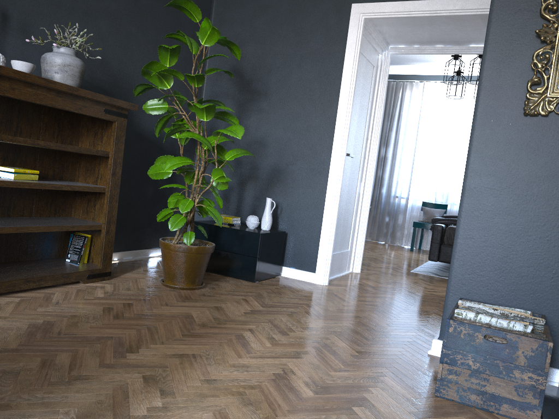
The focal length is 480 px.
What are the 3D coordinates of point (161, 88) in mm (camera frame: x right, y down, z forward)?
(-788, -862, 3243)

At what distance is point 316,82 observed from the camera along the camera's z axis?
13.2ft

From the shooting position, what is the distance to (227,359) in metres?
2.09

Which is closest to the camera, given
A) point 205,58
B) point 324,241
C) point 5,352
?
point 5,352

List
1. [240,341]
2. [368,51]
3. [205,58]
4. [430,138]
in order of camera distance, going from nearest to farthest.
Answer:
[240,341] < [205,58] < [368,51] < [430,138]

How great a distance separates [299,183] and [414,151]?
15.1 ft

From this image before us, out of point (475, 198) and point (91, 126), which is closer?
point (475, 198)

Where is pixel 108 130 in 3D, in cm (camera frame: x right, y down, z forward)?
(-113, -57, 318)

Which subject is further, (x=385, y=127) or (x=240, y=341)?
(x=385, y=127)

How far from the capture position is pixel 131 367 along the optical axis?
73.9 inches

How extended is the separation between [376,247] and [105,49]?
203 inches

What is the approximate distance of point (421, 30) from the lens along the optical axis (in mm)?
4135

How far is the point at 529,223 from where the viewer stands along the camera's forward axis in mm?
2342

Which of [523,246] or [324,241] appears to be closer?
[523,246]

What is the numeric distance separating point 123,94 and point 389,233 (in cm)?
575

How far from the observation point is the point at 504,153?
2388 mm

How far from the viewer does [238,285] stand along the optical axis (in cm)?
356

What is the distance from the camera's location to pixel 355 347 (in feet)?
8.13

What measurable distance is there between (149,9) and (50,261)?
2.06 metres

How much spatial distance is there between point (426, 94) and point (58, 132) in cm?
644

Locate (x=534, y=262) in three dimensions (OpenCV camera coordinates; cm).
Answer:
(123, 22, 233)

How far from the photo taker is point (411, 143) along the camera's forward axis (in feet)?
26.9

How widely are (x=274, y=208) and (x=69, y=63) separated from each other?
72.2 inches
